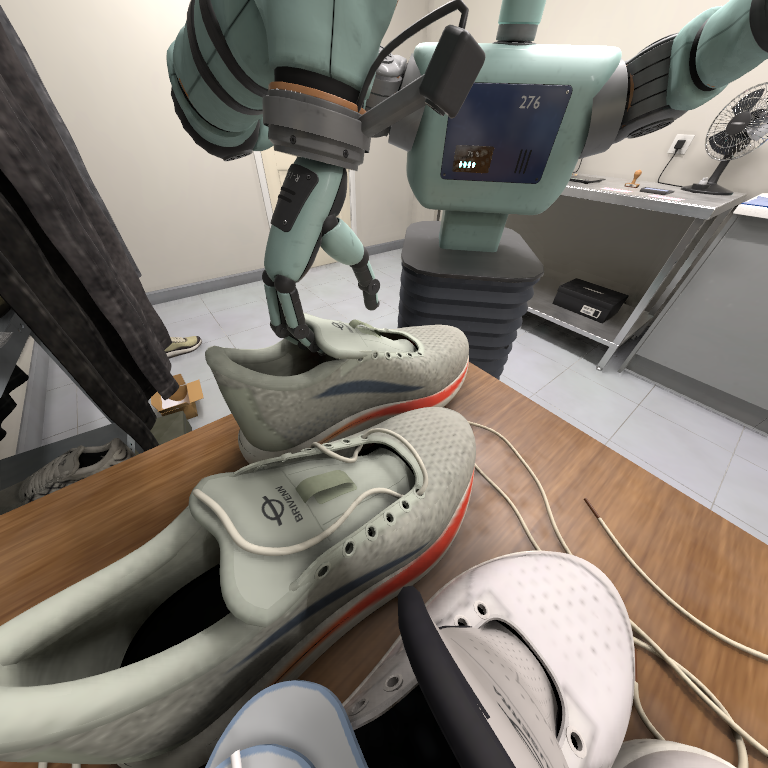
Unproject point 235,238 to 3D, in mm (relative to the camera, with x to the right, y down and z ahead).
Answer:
(-1230, -1205, 2391)

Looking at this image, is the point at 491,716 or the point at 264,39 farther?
the point at 264,39

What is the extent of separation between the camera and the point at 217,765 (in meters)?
0.105

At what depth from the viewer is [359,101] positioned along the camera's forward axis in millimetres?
163

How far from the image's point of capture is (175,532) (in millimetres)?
146

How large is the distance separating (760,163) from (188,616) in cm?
270.4

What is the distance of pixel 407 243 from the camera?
727 millimetres

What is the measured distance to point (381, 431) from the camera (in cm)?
22.0

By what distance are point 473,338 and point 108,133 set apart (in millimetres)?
2506

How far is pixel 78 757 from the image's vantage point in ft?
0.332

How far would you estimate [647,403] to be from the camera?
161.1 cm

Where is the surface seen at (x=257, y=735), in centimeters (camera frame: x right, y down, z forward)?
(-4.8, 13.2, 10.9)

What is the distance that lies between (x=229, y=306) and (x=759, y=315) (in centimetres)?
309.0

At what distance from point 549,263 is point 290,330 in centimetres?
279.2

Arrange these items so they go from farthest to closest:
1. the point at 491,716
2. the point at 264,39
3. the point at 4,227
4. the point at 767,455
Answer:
the point at 767,455, the point at 4,227, the point at 264,39, the point at 491,716

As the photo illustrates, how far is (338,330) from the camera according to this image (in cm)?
25.5

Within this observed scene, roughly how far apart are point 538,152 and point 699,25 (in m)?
0.205

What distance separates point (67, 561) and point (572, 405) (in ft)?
6.118

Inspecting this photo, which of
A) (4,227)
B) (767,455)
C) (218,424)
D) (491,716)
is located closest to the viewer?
(491,716)

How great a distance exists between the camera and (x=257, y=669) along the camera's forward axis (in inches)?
5.56

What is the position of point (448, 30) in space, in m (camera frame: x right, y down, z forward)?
(0.029, -0.158, 0.129)

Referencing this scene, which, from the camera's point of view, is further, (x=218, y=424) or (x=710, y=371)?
(x=710, y=371)

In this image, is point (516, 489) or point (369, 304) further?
point (516, 489)
